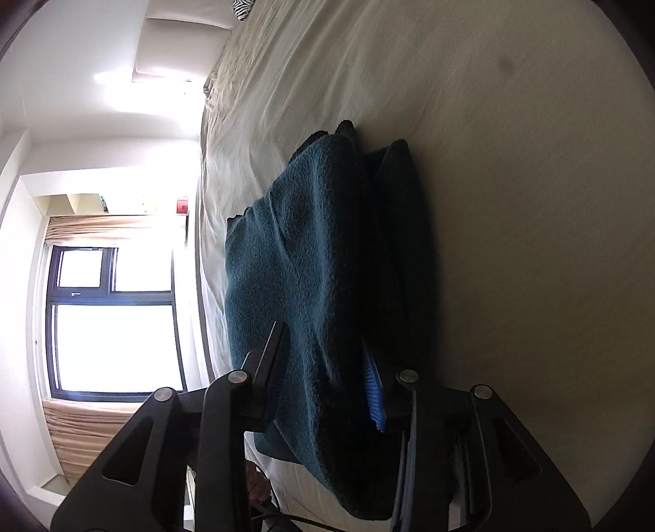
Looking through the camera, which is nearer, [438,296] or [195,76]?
[438,296]

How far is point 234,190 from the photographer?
493 millimetres

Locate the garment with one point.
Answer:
[311, 266]

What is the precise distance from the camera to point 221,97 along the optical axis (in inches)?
35.48

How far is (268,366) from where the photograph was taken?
9.3 centimetres

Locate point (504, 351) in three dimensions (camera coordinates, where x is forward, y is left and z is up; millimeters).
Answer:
(94, -89, -43)

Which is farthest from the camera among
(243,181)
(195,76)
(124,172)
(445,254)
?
(124,172)

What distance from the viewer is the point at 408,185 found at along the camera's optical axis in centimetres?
14.3

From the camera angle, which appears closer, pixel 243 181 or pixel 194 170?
pixel 243 181

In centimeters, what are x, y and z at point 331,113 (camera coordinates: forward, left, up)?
(21.1, -1.0, 14.1)

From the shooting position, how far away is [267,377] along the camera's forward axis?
0.283 feet

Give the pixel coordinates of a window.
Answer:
(111, 323)

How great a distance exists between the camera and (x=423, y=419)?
0.061 metres

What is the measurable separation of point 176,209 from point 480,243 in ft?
9.194

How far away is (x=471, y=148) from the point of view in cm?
10.7

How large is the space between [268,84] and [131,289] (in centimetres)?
260.2

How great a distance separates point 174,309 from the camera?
86.82 inches

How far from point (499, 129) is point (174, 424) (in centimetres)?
18.5

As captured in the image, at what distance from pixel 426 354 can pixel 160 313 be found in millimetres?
2710
